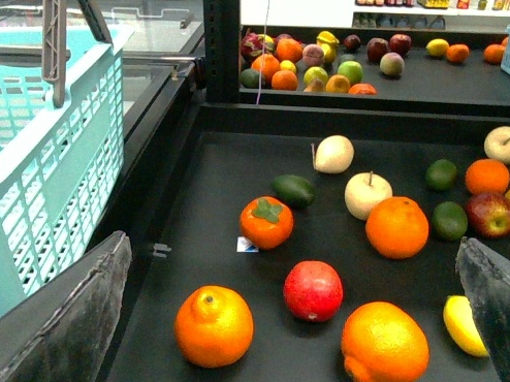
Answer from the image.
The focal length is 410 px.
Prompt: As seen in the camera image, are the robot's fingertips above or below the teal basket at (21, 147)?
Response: below

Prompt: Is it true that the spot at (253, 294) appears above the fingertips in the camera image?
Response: no

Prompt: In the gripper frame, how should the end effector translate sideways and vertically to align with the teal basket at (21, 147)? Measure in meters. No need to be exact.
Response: left 0.16, down 0.06

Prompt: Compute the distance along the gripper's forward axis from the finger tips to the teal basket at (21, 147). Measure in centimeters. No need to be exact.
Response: 16

